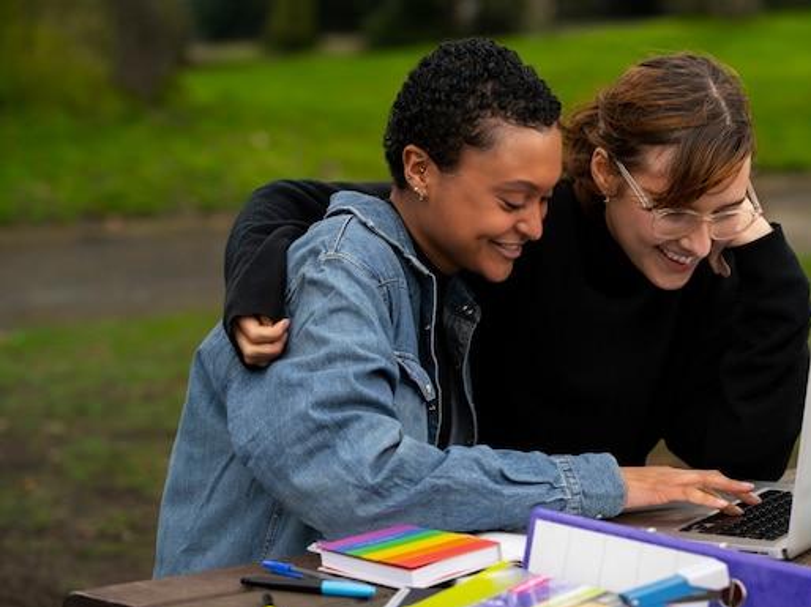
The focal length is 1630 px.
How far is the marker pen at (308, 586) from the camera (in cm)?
233.8
